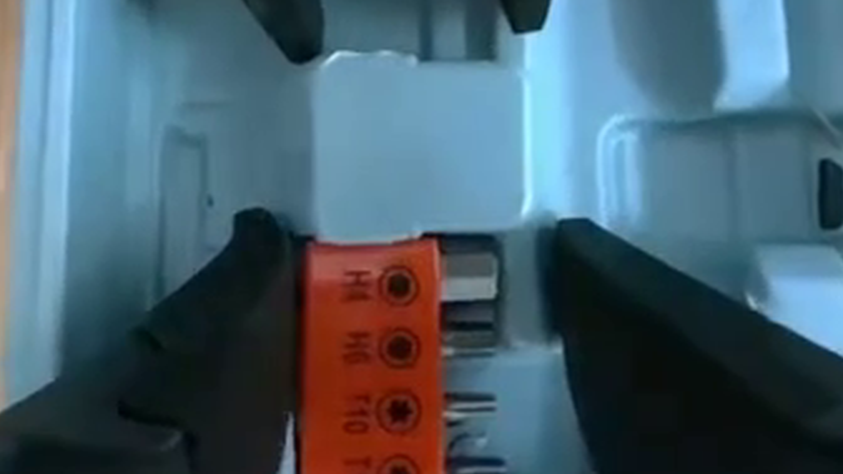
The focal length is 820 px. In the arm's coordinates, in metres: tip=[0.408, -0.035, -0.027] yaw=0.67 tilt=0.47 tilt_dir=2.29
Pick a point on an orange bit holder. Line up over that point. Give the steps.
Orange bit holder: pixel (380, 425)
Spot straight below the gripper: (436, 261)
Offset right in the picture ≈ -0.007 m
Offset up in the picture ≈ -0.017 m
Picture right, in the arm's axes = (cos(yaw), sin(yaw)) = (cos(0.67), sin(0.67)) = (0.784, 0.621)
Picture up, in the arm's axes = (-sin(yaw), cos(yaw)) = (-0.621, 0.784)
Move = offset right · picture right + offset up · picture up = -0.007 · (0.784, 0.621) + (-0.017) · (-0.621, 0.784) = (0.005, -0.018) m
Target = tip + move = (0.408, -0.035) + (0.005, -0.018) = (0.413, -0.053) m
Distance to move = √(0.005² + (-0.018)²) = 0.019 m
Lined up before moving (within 0.02 m)? 0.019 < 0.02, so yes
